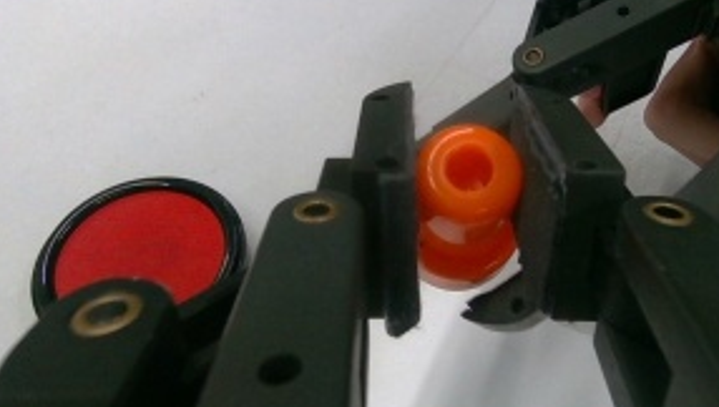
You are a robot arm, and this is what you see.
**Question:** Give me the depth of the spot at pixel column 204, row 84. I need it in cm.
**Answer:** 26.4 centimetres.

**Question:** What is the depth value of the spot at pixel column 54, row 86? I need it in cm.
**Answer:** 26.2 centimetres.

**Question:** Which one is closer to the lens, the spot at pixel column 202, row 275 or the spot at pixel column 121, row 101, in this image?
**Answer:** The spot at pixel column 202, row 275.

